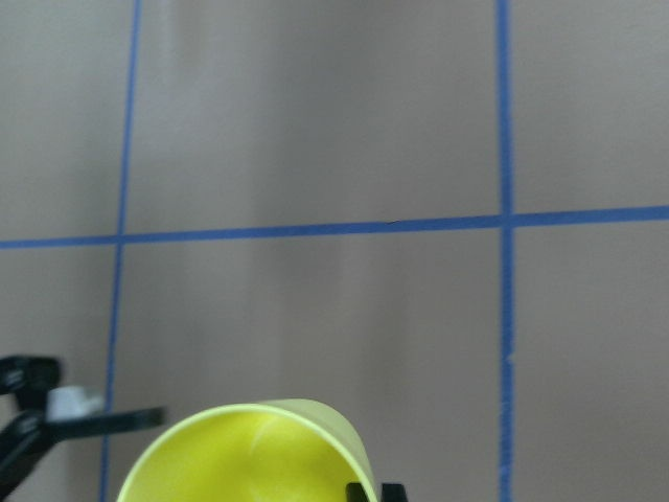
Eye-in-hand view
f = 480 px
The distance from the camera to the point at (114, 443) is 504 mm.
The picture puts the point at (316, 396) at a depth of 421 mm.
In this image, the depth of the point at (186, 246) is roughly 492 mm.
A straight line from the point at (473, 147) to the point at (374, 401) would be 223 mm long.
